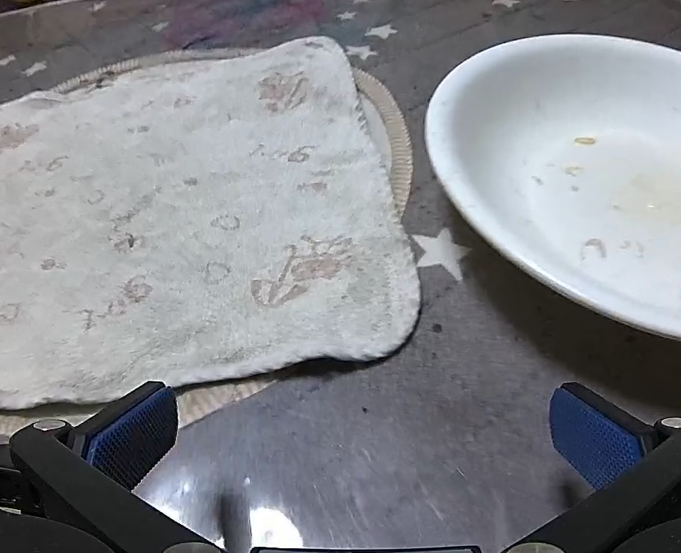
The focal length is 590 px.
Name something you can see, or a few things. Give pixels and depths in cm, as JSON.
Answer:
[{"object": "white towel", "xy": [139, 227], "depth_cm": 29.9}, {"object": "bowl", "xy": [648, 188], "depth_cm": 28.6}]

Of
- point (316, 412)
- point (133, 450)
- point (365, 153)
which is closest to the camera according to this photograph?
point (133, 450)

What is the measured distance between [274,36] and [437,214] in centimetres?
25.5

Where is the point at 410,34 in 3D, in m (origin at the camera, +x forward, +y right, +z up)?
(0.442, 0.055, 0.194)

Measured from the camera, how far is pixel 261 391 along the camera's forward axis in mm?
226

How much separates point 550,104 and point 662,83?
0.261 ft

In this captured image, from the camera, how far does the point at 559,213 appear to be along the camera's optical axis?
27.7 cm

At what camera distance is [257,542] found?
0.601 ft

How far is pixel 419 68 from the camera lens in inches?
15.75

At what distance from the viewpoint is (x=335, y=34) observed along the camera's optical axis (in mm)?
448

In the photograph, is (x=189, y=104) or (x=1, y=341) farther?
(x=189, y=104)

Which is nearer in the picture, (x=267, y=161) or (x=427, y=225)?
(x=427, y=225)

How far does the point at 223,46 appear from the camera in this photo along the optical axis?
445 millimetres

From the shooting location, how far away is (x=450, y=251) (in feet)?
0.893

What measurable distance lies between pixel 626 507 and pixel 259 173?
0.285m

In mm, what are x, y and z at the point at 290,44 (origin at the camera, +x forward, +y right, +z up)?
(434, -40, 182)

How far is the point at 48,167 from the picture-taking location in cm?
34.8

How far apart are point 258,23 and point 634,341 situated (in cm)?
40.5
